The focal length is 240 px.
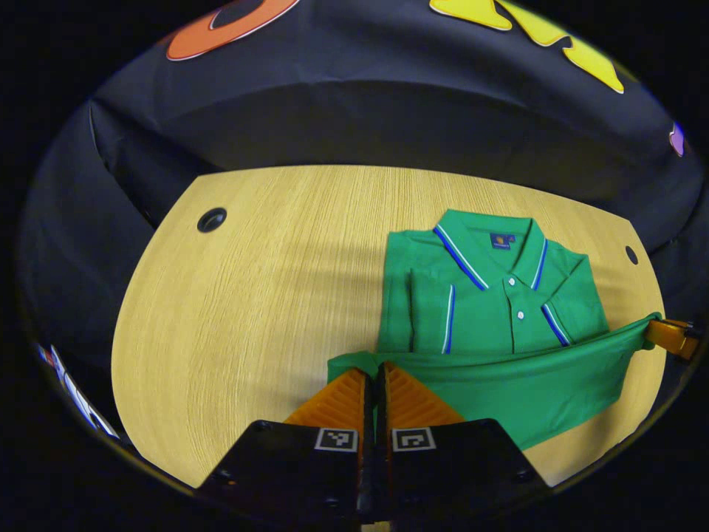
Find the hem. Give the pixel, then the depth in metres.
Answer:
(499, 363), 0.173 metres

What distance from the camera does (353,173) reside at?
1.180 feet

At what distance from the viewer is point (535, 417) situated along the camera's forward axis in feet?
0.441

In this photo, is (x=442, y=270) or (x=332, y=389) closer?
(x=332, y=389)

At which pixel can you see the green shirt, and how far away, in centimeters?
(499, 295), 22.5 centimeters

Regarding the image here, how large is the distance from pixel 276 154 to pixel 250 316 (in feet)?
1.002

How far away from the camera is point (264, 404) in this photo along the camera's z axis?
179 millimetres

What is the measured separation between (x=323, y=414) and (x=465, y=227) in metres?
0.283

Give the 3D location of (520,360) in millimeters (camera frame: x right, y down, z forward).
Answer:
(157, 105, 169)

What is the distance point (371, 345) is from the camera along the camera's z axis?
212mm

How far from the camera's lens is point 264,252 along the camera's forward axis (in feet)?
0.918

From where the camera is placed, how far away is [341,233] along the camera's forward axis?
0.290m

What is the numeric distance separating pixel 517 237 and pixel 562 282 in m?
0.098

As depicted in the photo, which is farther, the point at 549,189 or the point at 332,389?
the point at 549,189

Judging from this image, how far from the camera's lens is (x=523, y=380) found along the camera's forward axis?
6.30 inches

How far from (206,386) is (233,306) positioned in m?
0.111

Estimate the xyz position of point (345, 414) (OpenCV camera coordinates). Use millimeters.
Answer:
(-6, 76, 87)

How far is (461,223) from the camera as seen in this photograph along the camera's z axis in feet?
0.917

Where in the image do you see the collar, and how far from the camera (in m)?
(491, 244), 0.267 m
